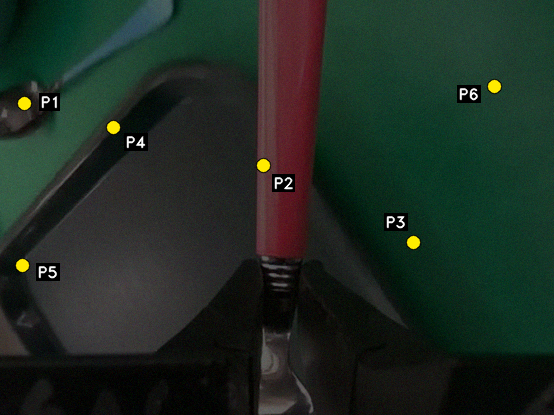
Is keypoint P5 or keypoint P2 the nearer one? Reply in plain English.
Between keypoint P5 and keypoint P2, the lens is nearest to keypoint P2.

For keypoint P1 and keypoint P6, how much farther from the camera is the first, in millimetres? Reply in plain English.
Compared with keypoint P6, keypoint P1 is farther from the lens by 97 mm.

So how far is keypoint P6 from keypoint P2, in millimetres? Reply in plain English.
Between keypoint P6 and keypoint P2, the distance is 155 mm.

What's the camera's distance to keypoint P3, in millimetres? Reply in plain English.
The depth of keypoint P3 is 220 mm.

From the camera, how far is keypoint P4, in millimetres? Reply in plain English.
Looking through the camera, keypoint P4 is about 248 mm away.

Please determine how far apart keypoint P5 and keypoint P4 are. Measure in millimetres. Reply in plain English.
Straight-line distance, keypoint P5 to keypoint P4: 197 mm.

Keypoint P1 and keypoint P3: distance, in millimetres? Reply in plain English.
Measured in 3D, the distance from keypoint P1 to keypoint P3 is 306 mm.

